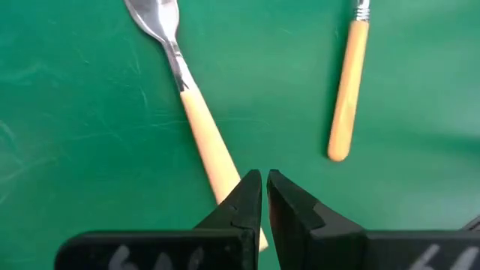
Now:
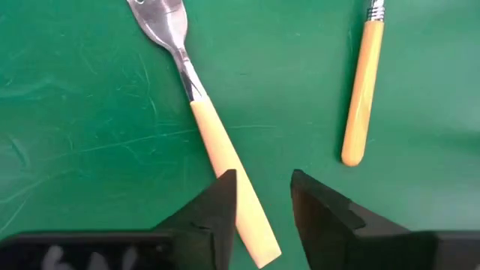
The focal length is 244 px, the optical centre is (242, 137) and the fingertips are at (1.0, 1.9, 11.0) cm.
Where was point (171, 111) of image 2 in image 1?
[161, 102]
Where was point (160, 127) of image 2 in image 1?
[151, 117]
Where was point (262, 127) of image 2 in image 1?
[251, 121]
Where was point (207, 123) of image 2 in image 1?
[196, 114]
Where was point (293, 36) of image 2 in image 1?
[282, 34]
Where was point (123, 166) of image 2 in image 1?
[113, 155]
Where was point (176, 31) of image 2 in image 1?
[167, 23]
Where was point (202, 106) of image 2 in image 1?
[191, 98]
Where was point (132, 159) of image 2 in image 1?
[121, 148]
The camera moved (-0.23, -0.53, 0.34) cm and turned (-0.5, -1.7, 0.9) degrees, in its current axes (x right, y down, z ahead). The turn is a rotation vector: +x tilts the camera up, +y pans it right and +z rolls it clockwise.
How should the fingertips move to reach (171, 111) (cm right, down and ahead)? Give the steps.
In image 1: (161, 102)
Lens distortion: small
Corrected for the turn = (161, 102) rotated by (0.5, 1.7, -0.9) degrees = (168, 101)
Disparity in y = 101 - 111 = -10 px
Pixels from centre = 101 - 137 = -36 px
Depth = (focal length * move down - pixels from centre * move ahead) / disparity = (244 * (-0.53) - (-36) * 0.34) / (-10) = (-129.32 - (-12.24)) / (-10) = -117.08 / (-10) = 11.7 cm
Right of the camera = (x - centre x) * depth / focal length = (171 - 242) * 11.7 / 244 = -3.4 cm
Down from the camera = (y - centre y) * depth / focal length = (111 - 137) * 11.7 / 244 = -1.2 cm
From the fingertips = (right, down, depth) - fingertips = (-3.4, -1.2, 11.7) - (1.0, 1.9, 11.0) = (-4.4, -3.1, 0.7) cm
Between the fingers? no
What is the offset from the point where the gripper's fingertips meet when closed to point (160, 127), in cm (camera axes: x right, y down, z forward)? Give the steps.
In image 1: (151, 117)
Lens distortion: small
Corrected for the turn = (151, 117) rotated by (0.5, 1.7, -0.9) degrees = (159, 116)
Disparity in y = 116 - 127 = -11 px
Pixels from centre = 116 - 137 = -21 px
Depth = (focal length * move down - pixels from centre * move ahead) / disparity = (244 * (-0.53) - (-21) * 0.34) / (-11) = (-129.32 - (-7.14)) / (-11) = -122.18 / (-11) = 11.1 cm
Right of the camera = (x - centre x) * depth / focal length = (160 - 242) * 11.1 / 244 = -3.7 cm
Down from the camera = (y - centre y) * depth / focal length = (127 - 137) * 11.1 / 244 = -0.5 cm
From the fingertips = (right, down, depth) - fingertips = (-3.7, -0.5, 11.1) - (1.0, 1.9, 11.0) = (-4.7, -2.4, 0.1) cm
Between the fingers? no
